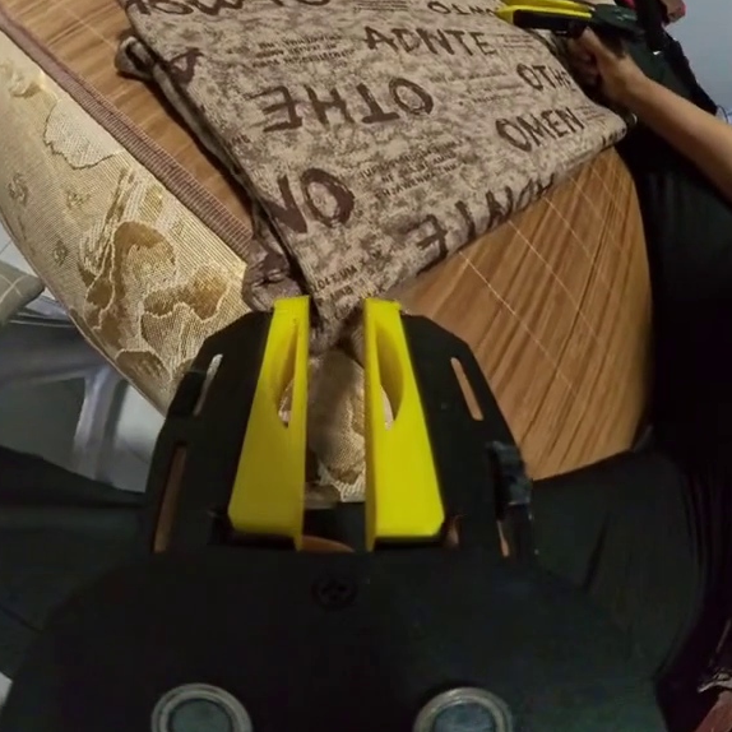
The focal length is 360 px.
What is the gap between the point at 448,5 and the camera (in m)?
0.32

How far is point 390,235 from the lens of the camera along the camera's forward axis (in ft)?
0.81

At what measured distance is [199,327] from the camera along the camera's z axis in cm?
24.3

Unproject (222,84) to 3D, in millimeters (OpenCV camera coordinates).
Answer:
(-101, -199, 191)

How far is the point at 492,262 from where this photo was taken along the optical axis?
0.33 m

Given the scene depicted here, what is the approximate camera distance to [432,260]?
0.873 ft

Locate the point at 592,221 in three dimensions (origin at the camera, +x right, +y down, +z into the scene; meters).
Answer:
(0.317, -0.185, 0.414)

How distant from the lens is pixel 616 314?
1.397ft

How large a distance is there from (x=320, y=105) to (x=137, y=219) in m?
0.17

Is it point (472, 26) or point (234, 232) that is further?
point (472, 26)

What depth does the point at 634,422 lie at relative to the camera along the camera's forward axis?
1.467 feet

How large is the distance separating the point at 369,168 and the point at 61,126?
260mm

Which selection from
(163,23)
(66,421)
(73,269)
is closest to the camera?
(163,23)

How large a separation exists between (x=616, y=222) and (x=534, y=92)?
0.23m

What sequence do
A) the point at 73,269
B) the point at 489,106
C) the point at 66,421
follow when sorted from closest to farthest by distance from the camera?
the point at 73,269
the point at 489,106
the point at 66,421

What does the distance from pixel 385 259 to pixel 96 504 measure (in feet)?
0.93

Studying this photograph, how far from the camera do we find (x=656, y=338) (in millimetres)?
489

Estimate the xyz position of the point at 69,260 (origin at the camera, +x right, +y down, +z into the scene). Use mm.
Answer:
(-246, -79, 224)

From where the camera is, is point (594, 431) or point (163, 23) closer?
point (163, 23)

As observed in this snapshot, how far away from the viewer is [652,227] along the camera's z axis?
0.50 meters

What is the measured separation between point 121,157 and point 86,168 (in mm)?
32

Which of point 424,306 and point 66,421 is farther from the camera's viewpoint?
point 66,421

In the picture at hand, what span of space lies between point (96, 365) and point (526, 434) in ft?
2.21
